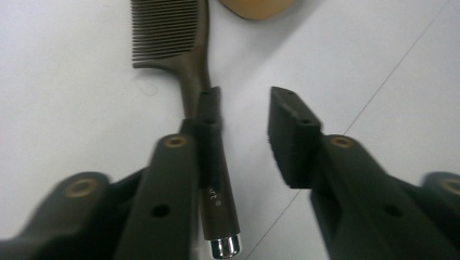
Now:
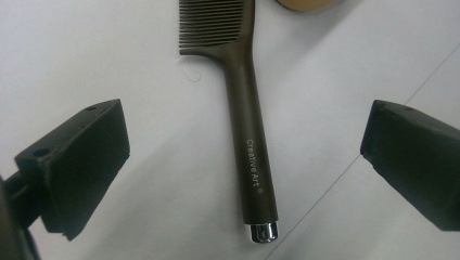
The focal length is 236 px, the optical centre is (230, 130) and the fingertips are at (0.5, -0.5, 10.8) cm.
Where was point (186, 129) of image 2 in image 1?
[143, 144]
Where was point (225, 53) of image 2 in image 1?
[179, 65]
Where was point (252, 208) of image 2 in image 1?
[210, 222]
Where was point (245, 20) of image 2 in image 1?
[199, 31]
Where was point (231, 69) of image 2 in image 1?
[186, 81]
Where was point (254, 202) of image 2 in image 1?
[212, 215]
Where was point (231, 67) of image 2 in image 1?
[186, 79]
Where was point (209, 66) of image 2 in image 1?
[165, 79]
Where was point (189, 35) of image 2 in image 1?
[142, 48]
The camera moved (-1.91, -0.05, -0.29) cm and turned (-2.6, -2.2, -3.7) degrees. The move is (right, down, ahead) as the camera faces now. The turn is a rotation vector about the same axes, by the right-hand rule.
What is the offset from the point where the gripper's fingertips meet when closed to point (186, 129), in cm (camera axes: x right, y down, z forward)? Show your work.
Same point in image 1: (143, 144)
Lens distortion: small
Corrected for the turn = (143, 144) rotated by (2.6, 2.2, 3.7) degrees = (153, 128)
Shift in x = 153 − 186 = -33 px
Pixels from centre = 153 − 230 = -77 px
Depth = (focal length × move right − pixels from centre × move ahead) ÷ shift = (236 × (-1.91) − (-77) × (-0.29)) ÷ (-33) = (-450.76 − 22.33) ÷ (-33) = -473.09 ÷ (-33) = 14.3 cm
Right of the camera = (x − centre x) × depth ÷ focal length = (186 − 230) × 14.3 ÷ 236 = -2.7 cm
Down from the camera = (y − centre y) × depth ÷ focal length = (129 − 130) × 14.3 ÷ 236 = -0.1 cm
From the fingertips = (right, down, depth) − fingertips = (-2.7, -0.1, 14.3) − (0.5, -0.5, 10.8) = (-3.2, 0.4, 3.5) cm
Would closing now pinch that exact spot? no
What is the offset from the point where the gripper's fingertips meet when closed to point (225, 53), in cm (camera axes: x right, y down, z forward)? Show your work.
Same point in image 1: (179, 65)
Lens distortion: small
Corrected for the turn = (179, 65) rotated by (2.6, 2.2, 3.7) degrees = (192, 51)
Shift in x = 192 − 225 = -33 px
Pixels from centre = 192 − 230 = -38 px
Depth = (focal length × move right − pixels from centre × move ahead) ÷ shift = (236 × (-1.91) − (-38) × (-0.29)) ÷ (-33) = (-450.76 − 11.02) ÷ (-33) = -461.78 ÷ (-33) = 14.0 cm
Right of the camera = (x − centre x) × depth ÷ focal length = (225 − 230) × 14.0 ÷ 236 = -0.3 cm
Down from the camera = (y − centre y) × depth ÷ focal length = (53 − 130) × 14.0 ÷ 236 = -4.6 cm
From the fingertips = (right, down, depth) − fingertips = (-0.3, -4.6, 14.0) − (0.5, -0.5, 10.8) = (-0.8, -4.1, 3.2) cm
Would closing now pinch that exact spot? no
